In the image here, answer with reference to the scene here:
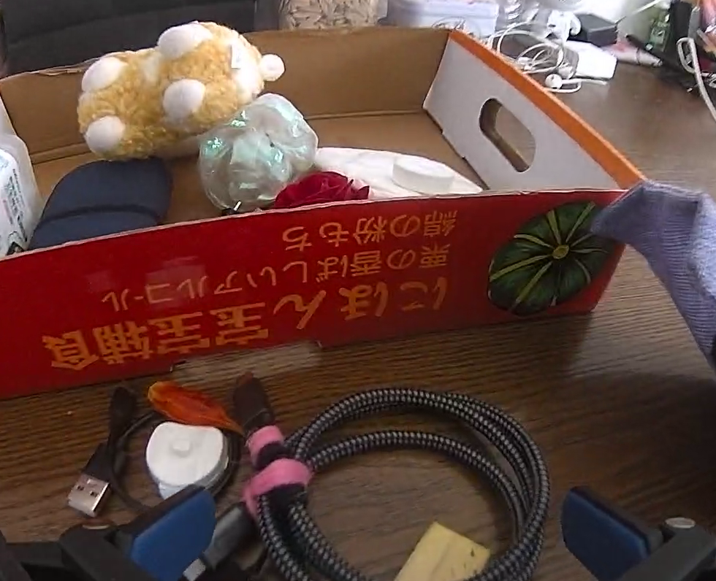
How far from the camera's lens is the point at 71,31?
439 millimetres

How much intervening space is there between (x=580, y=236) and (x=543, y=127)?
0.287 ft

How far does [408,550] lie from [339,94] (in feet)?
1.029

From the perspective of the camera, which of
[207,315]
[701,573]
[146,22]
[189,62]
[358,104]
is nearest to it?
[701,573]

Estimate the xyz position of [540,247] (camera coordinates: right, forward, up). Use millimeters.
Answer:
(70, 203, 18)

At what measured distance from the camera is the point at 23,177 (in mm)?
240

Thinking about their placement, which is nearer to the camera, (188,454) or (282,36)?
(188,454)

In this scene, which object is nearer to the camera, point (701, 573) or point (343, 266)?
point (701, 573)

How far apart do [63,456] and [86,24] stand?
445 mm

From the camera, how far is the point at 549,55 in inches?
20.95

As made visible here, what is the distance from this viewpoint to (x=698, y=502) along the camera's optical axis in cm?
16.7

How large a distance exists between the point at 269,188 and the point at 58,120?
19.2cm

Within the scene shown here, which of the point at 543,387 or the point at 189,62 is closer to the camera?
the point at 543,387

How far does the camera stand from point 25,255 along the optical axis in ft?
0.489

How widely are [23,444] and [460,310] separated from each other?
0.604ft

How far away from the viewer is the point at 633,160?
1.251 ft

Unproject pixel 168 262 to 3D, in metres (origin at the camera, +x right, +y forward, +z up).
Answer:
(-0.060, 0.166, 0.010)

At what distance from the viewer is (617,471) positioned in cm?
17.9

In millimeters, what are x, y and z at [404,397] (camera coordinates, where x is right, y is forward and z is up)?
(16, 189, -37)

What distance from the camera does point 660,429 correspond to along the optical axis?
194mm

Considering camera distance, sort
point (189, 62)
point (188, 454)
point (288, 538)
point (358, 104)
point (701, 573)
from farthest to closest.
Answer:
point (358, 104) → point (189, 62) → point (188, 454) → point (288, 538) → point (701, 573)

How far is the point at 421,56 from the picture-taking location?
1.202 feet

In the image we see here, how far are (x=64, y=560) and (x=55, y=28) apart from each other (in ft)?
1.739
